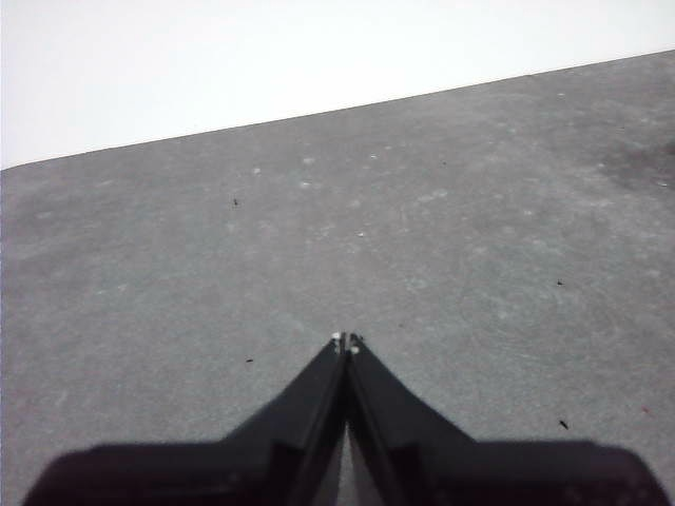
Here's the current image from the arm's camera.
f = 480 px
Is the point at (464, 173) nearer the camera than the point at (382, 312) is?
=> no
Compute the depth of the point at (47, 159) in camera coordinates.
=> 0.704 metres
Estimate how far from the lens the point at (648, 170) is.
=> 0.478 metres
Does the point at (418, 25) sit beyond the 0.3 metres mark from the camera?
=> yes
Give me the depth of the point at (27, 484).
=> 0.245 metres
